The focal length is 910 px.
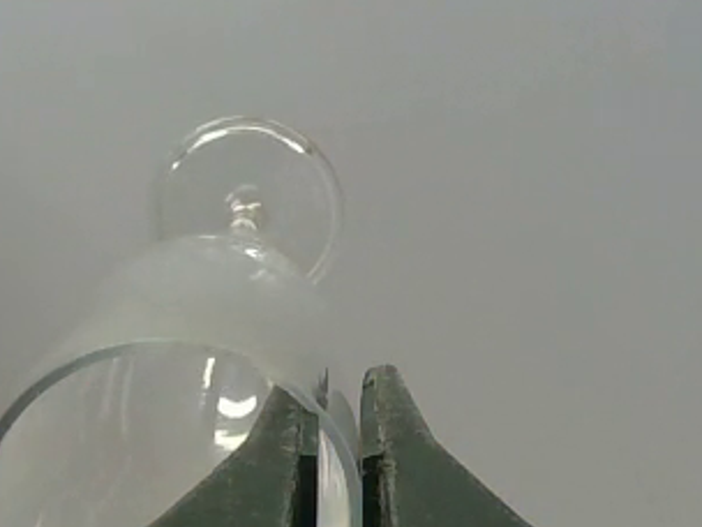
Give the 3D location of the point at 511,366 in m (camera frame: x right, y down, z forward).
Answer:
(0.111, 0.071, 0.625)

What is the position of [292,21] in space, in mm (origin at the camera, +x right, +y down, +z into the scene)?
(-42, -173, 656)

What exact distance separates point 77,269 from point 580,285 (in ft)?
1.352

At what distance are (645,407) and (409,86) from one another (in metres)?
0.267

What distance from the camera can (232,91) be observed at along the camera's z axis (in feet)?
2.241

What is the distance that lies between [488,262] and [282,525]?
552 mm

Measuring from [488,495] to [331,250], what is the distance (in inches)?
22.31

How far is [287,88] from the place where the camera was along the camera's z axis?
2.181 ft

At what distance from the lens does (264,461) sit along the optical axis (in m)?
0.101

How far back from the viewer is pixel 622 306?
59.2cm

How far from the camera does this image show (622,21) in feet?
1.866

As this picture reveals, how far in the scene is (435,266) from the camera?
640 mm

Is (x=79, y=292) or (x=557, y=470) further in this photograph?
(x=79, y=292)

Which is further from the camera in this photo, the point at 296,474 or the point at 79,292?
the point at 79,292

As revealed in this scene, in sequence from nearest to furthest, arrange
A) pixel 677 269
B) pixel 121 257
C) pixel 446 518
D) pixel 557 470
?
pixel 446 518, pixel 677 269, pixel 557 470, pixel 121 257

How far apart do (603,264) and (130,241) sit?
14.66 inches

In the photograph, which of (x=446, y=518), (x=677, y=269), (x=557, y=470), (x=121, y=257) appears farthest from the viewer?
(x=121, y=257)

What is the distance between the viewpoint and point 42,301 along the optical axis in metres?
0.777

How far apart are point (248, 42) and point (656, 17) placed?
0.942 feet

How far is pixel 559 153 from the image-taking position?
596 mm

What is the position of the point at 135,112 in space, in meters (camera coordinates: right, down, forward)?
(-0.170, -0.119, 0.717)

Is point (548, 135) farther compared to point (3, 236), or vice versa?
point (3, 236)

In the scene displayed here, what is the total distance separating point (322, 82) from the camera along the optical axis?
654mm
